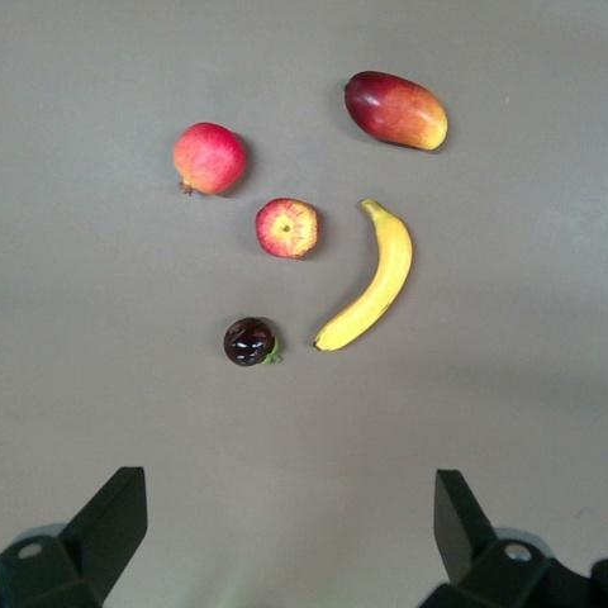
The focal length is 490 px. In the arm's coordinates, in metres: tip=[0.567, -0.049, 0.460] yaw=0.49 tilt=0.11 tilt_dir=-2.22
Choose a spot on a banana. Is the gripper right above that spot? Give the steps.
Banana: pixel (390, 275)
Where the gripper would land: (347, 313)
Offset right in the image ≈ 0.051 m
Offset up in the image ≈ 0.045 m
Image right, in the arm's axes = (cos(yaw), sin(yaw)) = (cos(0.49), sin(0.49)) = (0.882, 0.471)
Image up, in the arm's axes = (-sin(yaw), cos(yaw)) = (-0.471, 0.882)
Move = offset right × image right + offset up × image up = 0.051 × (0.882, 0.471) + 0.045 × (-0.471, 0.882) = (0.024, 0.064) m
Goal = tip + move = (0.567, -0.049) + (0.024, 0.064) = (0.591, 0.015) m
Length of the move = √(0.024² + 0.064²) = 0.068 m
Lined up (within 0.02 m)? 0.068 ≥ 0.02, so no
